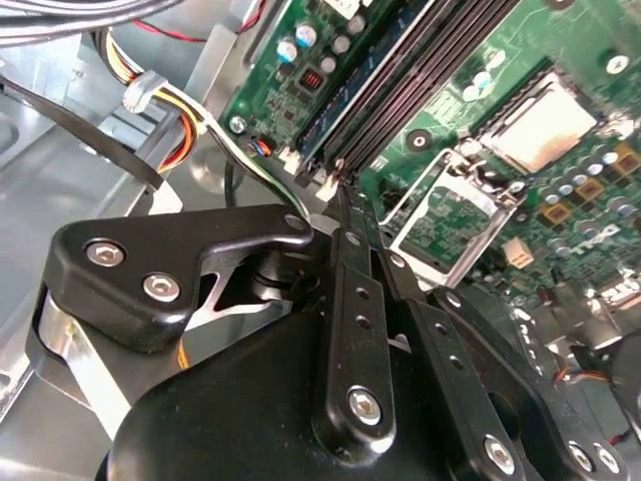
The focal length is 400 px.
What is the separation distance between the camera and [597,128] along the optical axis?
0.569ft

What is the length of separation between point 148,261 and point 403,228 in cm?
13.9

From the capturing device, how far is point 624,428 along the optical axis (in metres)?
0.201

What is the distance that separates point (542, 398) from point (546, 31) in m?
0.138

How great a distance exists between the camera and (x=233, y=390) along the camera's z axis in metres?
0.064

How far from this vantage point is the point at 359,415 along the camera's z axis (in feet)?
0.207

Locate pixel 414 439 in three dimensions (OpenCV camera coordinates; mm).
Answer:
(17, 36, 70)

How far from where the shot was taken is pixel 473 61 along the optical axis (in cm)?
16.3

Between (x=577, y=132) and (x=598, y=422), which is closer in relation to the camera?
(x=577, y=132)

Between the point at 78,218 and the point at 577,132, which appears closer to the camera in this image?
the point at 78,218

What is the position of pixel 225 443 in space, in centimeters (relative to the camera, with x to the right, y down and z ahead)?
(-1.3, 2.9, 5.6)

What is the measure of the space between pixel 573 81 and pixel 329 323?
6.18 inches

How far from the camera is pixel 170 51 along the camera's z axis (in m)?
0.178

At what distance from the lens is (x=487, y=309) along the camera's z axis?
259 mm

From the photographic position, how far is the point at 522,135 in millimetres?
175

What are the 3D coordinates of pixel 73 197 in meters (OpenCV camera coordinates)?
(-0.073, -0.012, 0.117)

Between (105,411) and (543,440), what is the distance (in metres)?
0.089

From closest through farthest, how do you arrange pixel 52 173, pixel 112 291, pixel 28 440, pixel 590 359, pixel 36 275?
pixel 112 291
pixel 36 275
pixel 52 173
pixel 28 440
pixel 590 359

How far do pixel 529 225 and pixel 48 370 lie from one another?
0.728 ft

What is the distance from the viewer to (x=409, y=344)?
3.71 inches

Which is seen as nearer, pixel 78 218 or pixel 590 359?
pixel 78 218

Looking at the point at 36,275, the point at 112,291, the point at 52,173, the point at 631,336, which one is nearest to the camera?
the point at 112,291

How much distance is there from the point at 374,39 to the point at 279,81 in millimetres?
44
